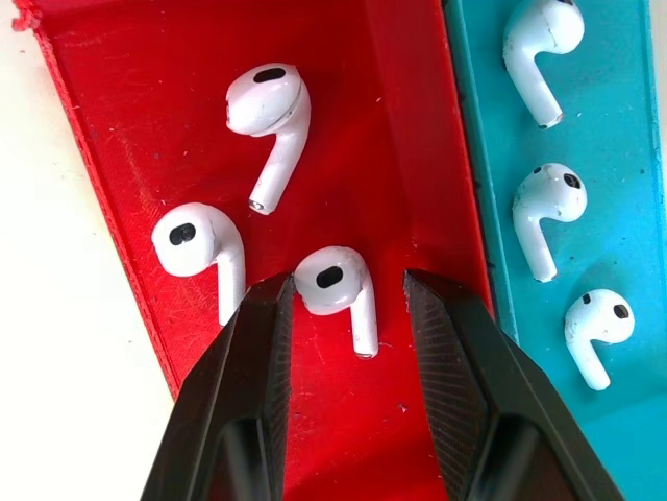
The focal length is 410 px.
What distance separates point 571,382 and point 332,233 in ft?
0.278

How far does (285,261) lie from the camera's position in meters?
0.109

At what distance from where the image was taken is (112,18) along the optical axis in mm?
92

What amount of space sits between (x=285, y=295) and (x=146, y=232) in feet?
0.148

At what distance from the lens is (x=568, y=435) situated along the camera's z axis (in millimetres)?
58

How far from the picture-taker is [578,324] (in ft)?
0.371

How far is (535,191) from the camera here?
93mm

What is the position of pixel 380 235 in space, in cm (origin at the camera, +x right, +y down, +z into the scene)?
(1.5, -0.4, 11.2)

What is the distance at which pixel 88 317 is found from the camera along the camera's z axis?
114mm

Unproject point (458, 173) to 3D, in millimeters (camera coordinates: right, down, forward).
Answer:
(27, -16, 85)

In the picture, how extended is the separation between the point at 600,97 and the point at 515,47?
1.29 inches

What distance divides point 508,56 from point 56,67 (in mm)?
102

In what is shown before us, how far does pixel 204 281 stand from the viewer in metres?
0.107

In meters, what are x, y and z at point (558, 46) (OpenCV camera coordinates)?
(0.050, -0.044, 0.088)

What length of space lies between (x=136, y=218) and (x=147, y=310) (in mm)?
24

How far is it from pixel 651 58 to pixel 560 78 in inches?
1.03

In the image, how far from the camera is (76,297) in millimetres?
112

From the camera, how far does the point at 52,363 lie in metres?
0.115
